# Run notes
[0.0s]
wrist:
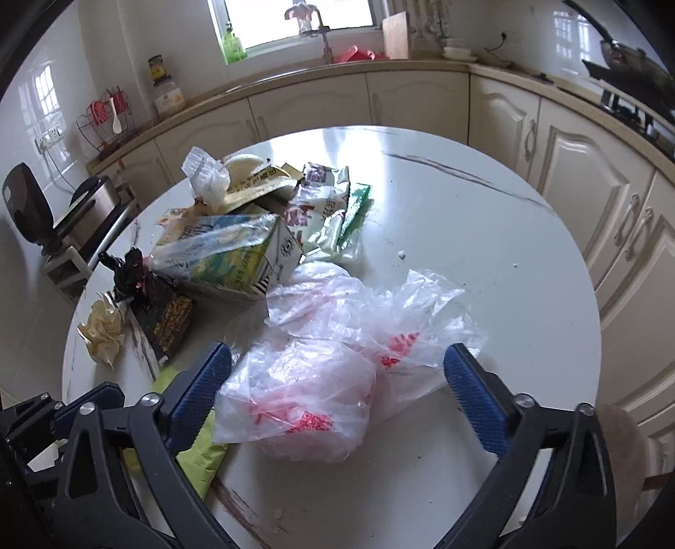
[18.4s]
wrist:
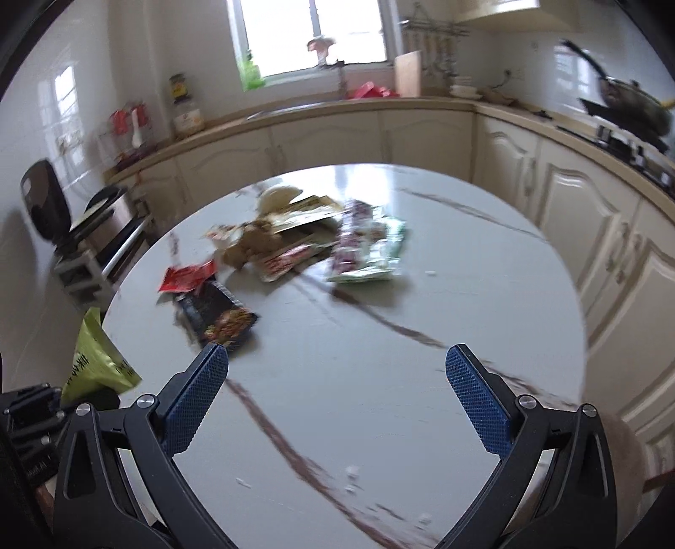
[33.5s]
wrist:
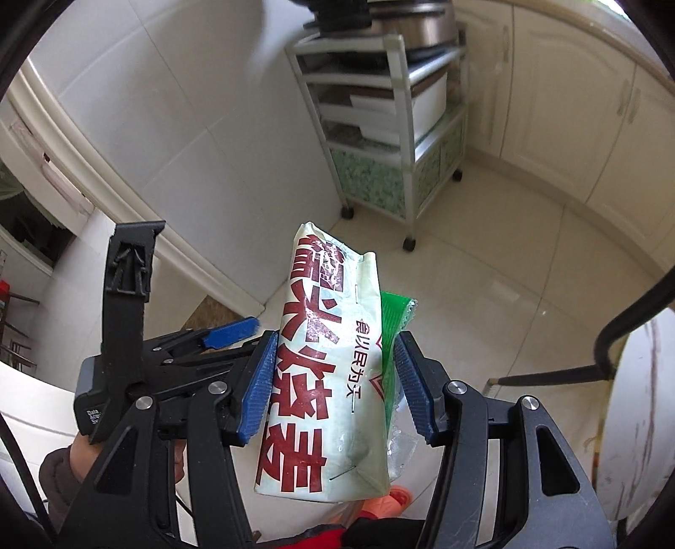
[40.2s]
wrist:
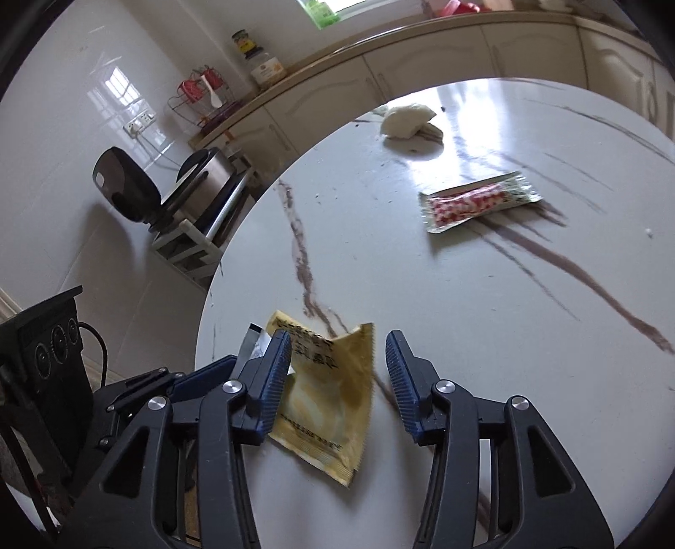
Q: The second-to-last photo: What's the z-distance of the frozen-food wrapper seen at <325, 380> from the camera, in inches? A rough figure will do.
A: 4
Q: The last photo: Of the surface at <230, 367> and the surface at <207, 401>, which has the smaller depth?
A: surface at <207, 401>
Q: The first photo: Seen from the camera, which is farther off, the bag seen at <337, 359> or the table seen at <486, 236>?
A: table
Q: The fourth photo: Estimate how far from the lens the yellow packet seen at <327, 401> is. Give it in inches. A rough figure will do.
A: 5
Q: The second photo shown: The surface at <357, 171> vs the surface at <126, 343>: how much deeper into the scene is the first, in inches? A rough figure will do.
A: 9
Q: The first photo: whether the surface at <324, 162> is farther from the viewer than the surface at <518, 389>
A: yes
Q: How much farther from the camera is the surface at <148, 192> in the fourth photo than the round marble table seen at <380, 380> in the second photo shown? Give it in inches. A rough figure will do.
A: 16
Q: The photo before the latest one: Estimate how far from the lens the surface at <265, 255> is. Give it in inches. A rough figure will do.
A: 31
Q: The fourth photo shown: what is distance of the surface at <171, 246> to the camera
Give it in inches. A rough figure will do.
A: 29
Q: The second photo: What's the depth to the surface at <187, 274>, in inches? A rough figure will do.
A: 10
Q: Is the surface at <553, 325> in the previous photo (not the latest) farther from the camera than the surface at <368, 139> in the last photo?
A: yes
